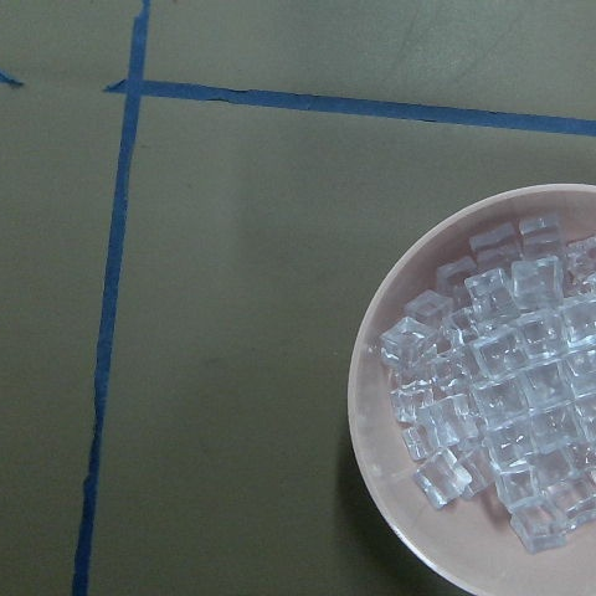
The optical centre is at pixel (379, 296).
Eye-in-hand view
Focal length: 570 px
Query: Where would the ice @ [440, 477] be in the camera's coordinate system (x right, y down, z forward)? Give x, y, z in centimeters.
Result: (3.4, 10.1, 32.0)
